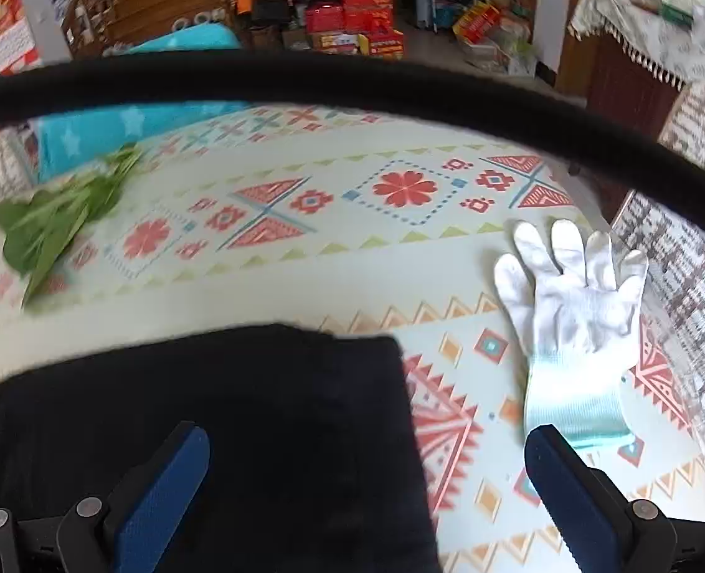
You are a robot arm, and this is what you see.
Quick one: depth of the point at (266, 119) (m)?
~0.449 metres

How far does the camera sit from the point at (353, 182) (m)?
~0.341 metres

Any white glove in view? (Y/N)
Y

